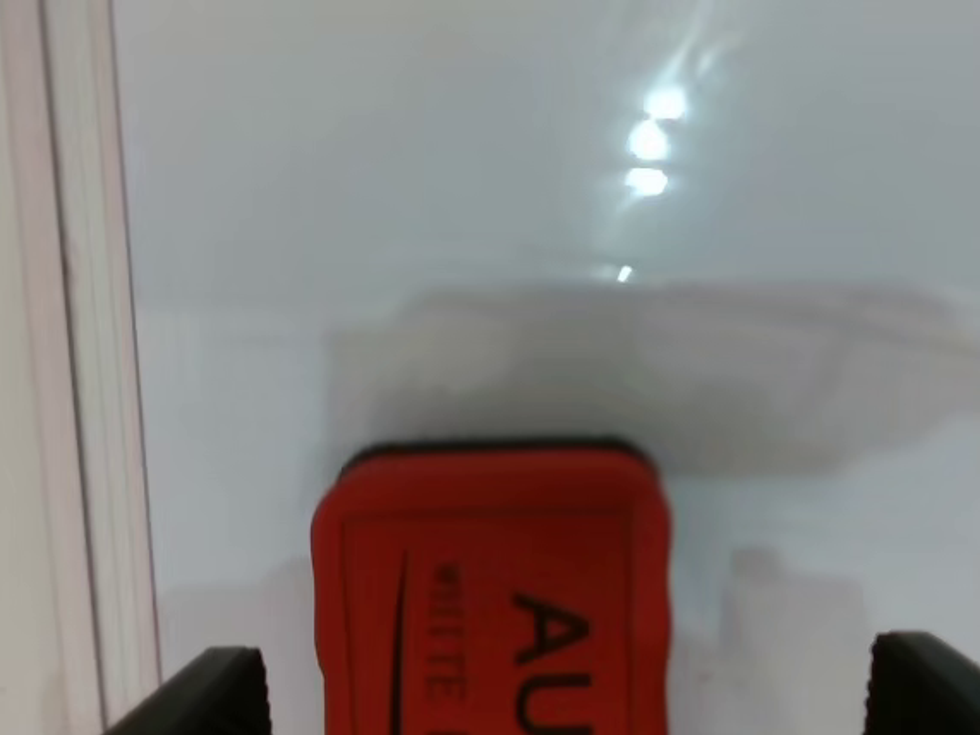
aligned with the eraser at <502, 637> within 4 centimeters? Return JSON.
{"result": true}
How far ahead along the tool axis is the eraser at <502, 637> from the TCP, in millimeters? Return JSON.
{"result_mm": 29}
